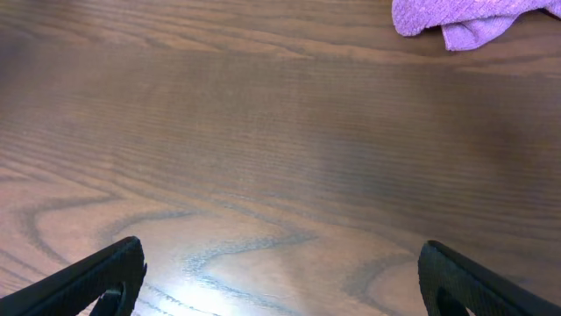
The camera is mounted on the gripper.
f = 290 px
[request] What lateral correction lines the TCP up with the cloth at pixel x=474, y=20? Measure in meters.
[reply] Right by 0.181 m.
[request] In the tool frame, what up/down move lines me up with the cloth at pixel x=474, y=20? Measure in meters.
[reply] Up by 0.078 m.
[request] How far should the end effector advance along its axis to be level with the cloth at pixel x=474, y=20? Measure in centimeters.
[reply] 22.0 cm.
